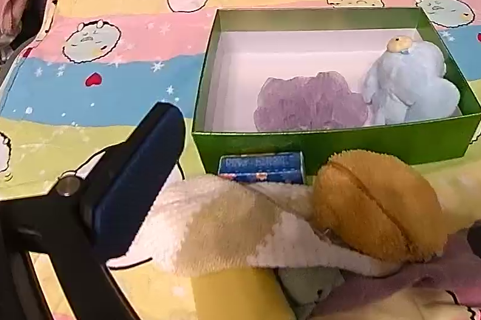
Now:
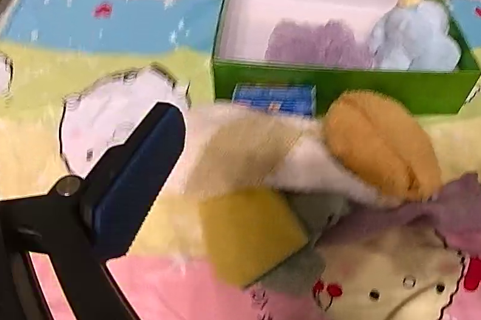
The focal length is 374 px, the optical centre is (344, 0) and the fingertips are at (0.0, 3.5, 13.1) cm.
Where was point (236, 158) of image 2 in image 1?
[220, 236]
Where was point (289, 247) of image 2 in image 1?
out of view
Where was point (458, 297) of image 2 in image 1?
out of view
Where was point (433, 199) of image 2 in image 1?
[438, 257]
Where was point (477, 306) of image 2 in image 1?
out of view
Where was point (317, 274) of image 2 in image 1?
out of view
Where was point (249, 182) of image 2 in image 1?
[234, 260]
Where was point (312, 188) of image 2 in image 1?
[300, 262]
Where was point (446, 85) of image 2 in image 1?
[446, 130]
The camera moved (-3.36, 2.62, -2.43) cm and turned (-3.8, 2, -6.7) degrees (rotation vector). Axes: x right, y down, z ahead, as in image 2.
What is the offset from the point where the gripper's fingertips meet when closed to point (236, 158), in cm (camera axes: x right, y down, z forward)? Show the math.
Same point in image 1: (220, 236)
Lens distortion: too large to triangulate
Estimated depth: about 23.1 cm
Right of the camera: about -7.4 cm
Down from the camera: about 10.8 cm
Offset = (right, down, depth) - fingertips = (-7.4, 10.8, 23.1) - (0.0, 3.5, 13.1) = (-7.4, 7.3, 10.0) cm
Between the fingers? no
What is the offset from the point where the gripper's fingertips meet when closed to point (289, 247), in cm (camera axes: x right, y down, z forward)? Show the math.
Same point in image 1: out of view, so can't triangulate
Estimated depth: about 19.2 cm
Right of the camera: about -3.4 cm
Down from the camera: about 15.3 cm
Offset = (right, down, depth) - fingertips = (-3.4, 15.3, 19.2) - (0.0, 3.5, 13.1) = (-3.4, 11.8, 6.1) cm
Between the fingers? no
